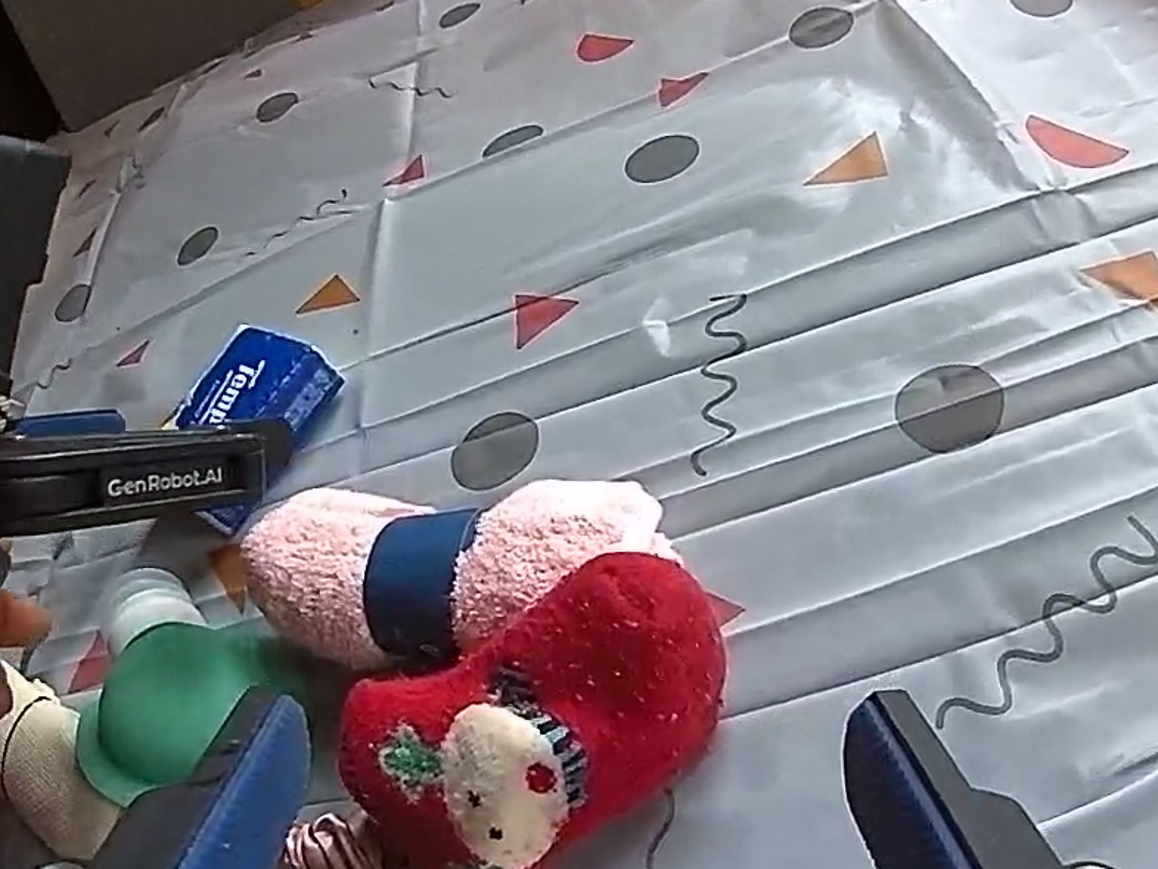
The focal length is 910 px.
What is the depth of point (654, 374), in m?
0.28
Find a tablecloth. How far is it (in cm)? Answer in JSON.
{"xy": [1024, 314], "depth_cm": 23.6}
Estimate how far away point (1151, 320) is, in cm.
21.7
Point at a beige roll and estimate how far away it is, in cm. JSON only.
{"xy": [43, 764], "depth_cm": 24.5}
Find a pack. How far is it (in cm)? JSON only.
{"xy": [260, 384], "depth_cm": 31.8}
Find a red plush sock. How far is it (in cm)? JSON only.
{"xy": [537, 735], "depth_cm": 18.1}
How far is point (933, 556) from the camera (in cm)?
20.9
